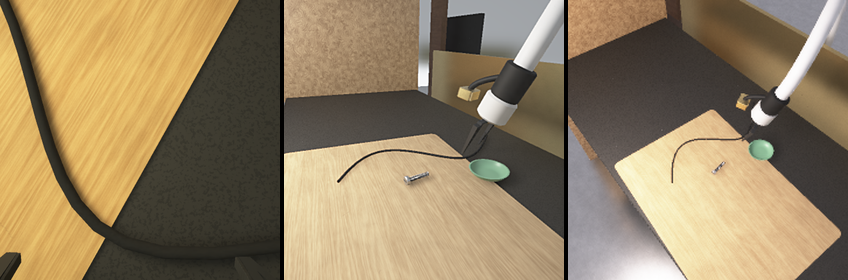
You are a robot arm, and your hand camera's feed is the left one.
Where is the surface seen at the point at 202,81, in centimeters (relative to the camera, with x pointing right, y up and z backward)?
(3.5, 3.3, -15.6)

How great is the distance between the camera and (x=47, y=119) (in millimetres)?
151

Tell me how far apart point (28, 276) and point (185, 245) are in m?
0.081

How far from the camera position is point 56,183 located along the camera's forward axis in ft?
0.475

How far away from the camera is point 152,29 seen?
0.528ft

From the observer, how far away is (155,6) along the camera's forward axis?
164mm

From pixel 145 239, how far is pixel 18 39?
0.131 metres

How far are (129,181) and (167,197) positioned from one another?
2.1cm

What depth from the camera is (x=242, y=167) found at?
147 mm

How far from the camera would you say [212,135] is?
0.150 m

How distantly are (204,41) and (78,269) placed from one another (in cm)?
14.1

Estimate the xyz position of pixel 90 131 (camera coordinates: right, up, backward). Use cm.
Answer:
(-2.7, 0.5, -15.0)

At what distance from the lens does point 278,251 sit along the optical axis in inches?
5.25

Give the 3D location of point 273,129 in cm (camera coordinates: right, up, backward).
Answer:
(7.1, 0.6, -15.1)

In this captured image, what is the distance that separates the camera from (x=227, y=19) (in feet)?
0.531

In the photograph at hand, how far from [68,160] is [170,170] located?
55 mm

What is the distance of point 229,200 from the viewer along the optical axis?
0.473 feet
